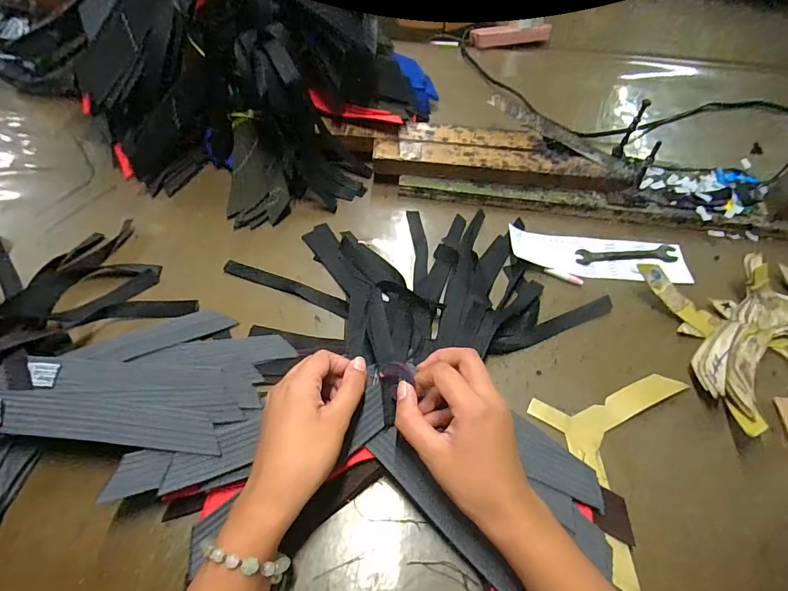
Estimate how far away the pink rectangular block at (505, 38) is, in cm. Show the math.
Opposite edges: (468, 39), (551, 33)
Actual size across the line of sight ~ 14.8 cm
Size in the image = sqrt((551 - 468)**2 + (39 - 33)**2) = 83 px
Focal length ~ 440 px
Distance = focal length * actual size / size in the image = 440 * 14.8 / 83 = 78.5 cm
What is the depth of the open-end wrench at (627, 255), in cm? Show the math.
Opposite edges: (575, 258), (675, 254)
Actual size across the line of sight ~ 11.8 cm
Size in the image = sqrt((675 - 575)**2 + (258 - 254)**2) = 100 px
Distance = focal length * actual size / size in the image = 440 * 11.8 / 100 = 51.9 cm
